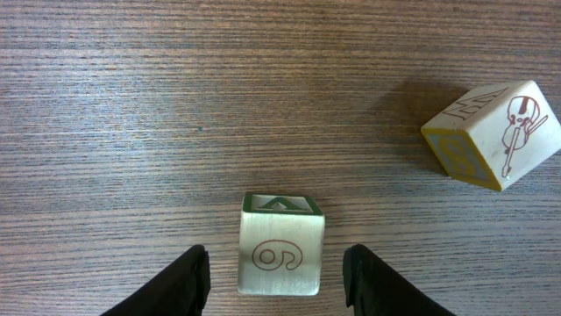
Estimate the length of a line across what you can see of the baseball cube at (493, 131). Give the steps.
Physical size ≈ 4.1 cm
Edges: (467, 93), (524, 174)
Apparent size = √((524 - 467)² + (174 - 93)²) = 99 px
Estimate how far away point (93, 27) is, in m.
0.119
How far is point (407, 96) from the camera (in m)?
0.132
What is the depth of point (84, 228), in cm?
12.8
